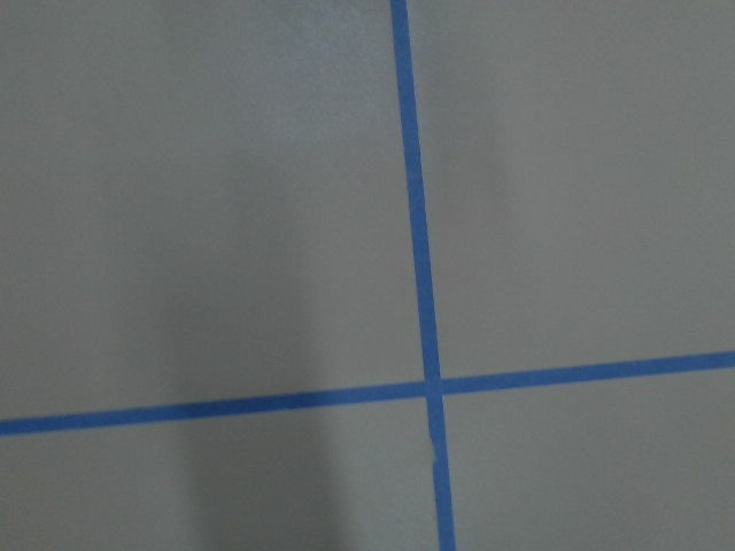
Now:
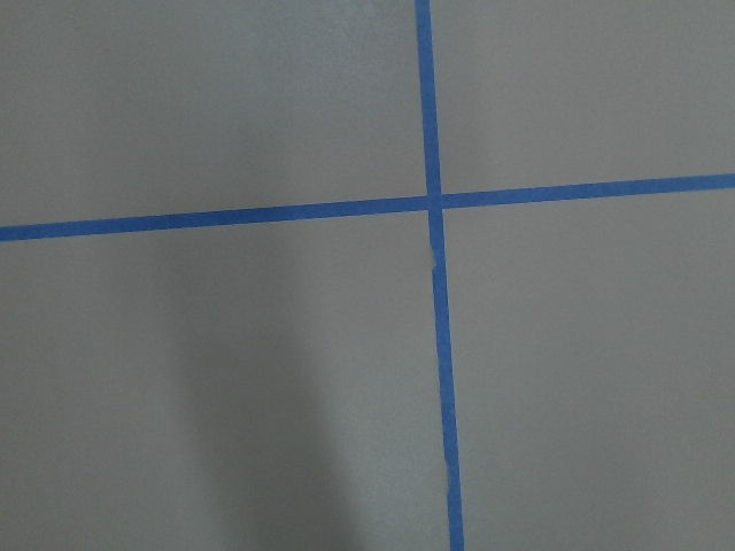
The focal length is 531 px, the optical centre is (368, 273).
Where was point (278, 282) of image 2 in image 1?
[261, 481]
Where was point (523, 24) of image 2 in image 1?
[524, 191]
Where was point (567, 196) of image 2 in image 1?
[581, 378]
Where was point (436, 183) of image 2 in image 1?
[435, 366]
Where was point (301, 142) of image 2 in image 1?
[284, 325]
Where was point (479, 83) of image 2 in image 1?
[478, 256]
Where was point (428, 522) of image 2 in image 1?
out of view
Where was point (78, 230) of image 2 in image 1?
[41, 426]
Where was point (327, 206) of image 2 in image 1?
[314, 394]
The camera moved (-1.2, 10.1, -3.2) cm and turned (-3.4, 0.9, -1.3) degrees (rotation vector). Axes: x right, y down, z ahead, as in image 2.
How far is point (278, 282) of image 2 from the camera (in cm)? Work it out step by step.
In image 1: (261, 481)
Lens distortion: small
With the camera's turn undone = (261, 481) rotated by (3.4, -0.9, 1.3) degrees = (250, 444)
Shift in y = 444 - 282 = 162 px
Pixels from centre = 444 - 273 = 171 px
Depth = (focal length * move down - pixels from centre * move ahead) / shift = (531 * 10.1 - 171 * (-3.2)) / 162 = (5363.1 - (-547.2)) / 162 = 5910.3 / 162 = 36.5 cm
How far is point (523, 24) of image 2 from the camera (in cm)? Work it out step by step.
In image 1: (524, 191)
Lens distortion: small
With the camera's turn undone = (524, 191) rotated by (3.4, -0.9, 1.3) degrees = (519, 162)
Shift in y = 162 - 24 = 138 px
Pixels from centre = 162 - 273 = -111 px
Depth = (focal length * move down - pixels from centre * move ahead) / shift = (531 * 10.1 - (-111) * (-3.2)) / 138 = (5363.1 - 355.2) / 138 = 5007.9 / 138 = 36.3 cm
